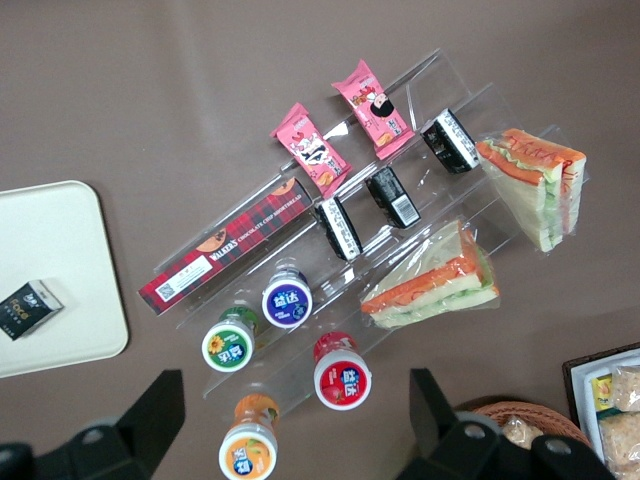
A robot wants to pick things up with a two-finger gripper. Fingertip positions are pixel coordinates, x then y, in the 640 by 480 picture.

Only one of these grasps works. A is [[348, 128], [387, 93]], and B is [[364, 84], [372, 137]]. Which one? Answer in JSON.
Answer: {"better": "A", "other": "too_narrow"}

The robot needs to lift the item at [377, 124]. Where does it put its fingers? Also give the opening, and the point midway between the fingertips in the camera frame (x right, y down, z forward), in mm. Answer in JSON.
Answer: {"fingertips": [[343, 132], [396, 96]], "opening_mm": 89, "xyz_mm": [64, -176, 536]}

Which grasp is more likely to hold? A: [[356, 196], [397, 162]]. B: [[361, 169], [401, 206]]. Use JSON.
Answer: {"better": "A", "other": "finger_hits_object"}

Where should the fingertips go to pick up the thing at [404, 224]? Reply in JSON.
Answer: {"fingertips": [[372, 211], [407, 188]]}

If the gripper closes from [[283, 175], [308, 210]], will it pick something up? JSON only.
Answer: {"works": false, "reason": "off_balance"}

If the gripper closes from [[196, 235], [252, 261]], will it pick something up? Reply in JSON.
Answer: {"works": true}

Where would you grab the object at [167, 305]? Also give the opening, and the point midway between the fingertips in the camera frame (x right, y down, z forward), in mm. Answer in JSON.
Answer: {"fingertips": [[215, 225], [244, 264]], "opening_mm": 62, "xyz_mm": [-121, 6, 493]}

